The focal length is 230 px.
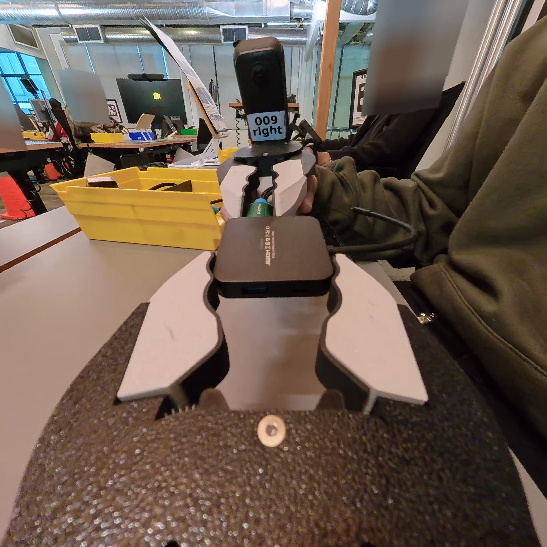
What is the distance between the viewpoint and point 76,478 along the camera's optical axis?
45 mm

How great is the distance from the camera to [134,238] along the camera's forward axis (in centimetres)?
42.2

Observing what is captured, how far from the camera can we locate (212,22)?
4680mm

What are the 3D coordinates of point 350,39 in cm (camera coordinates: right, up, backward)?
(166.6, 505.8, -496.0)

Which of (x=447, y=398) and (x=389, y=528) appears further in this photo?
(x=447, y=398)

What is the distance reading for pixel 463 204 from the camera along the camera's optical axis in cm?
31.8

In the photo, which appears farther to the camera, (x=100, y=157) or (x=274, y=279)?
(x=100, y=157)

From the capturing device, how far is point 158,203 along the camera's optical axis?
1.199 ft

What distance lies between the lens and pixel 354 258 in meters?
0.367

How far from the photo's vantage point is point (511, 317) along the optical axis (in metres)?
0.209

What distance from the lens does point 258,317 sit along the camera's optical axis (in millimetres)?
266

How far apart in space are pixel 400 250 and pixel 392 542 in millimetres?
400

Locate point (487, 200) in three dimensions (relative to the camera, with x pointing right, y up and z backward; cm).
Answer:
(23.3, 7.9, -25.0)

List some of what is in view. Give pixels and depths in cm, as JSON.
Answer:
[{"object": "grey table", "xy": [74, 296], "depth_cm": 29.8}, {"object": "flat black switch", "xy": [271, 251], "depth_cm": 12.2}, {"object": "yellow bin", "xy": [139, 213], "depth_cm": 38.4}, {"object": "plug", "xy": [259, 209], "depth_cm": 16.7}, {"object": "olive sleeve", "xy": [488, 236], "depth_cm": 25.1}]

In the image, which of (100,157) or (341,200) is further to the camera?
(100,157)

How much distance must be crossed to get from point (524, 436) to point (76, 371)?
0.385 m

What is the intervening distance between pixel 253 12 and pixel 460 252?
6.371 metres

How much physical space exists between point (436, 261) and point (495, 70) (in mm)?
240
